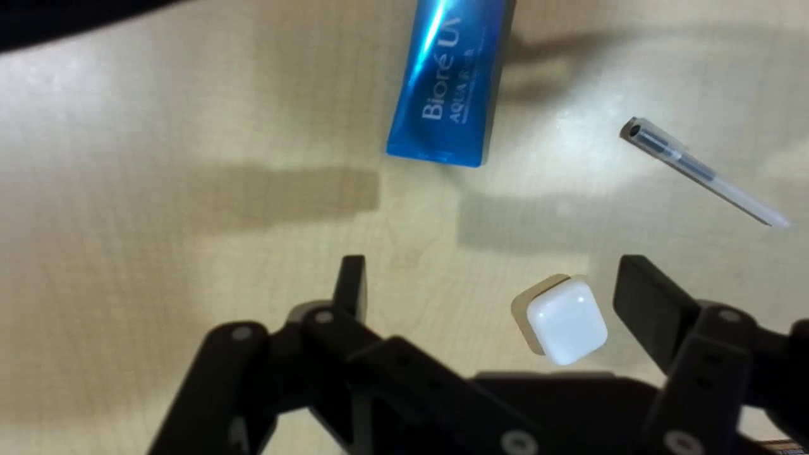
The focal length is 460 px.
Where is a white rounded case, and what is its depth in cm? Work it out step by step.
Position in the image: (566, 321)
Opposite edges: (549, 288), (585, 355)
Span in pixels = sqrt((585 - 549)^2 + (355 - 288)^2) = 76 px
Actual span: about 5.2 cm
Distance from the camera = focal length * actual span / span in pixels = 460 * 5.2 / 76 = 31.5 cm
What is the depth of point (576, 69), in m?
0.266
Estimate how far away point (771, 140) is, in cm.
29.9
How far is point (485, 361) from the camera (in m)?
0.314
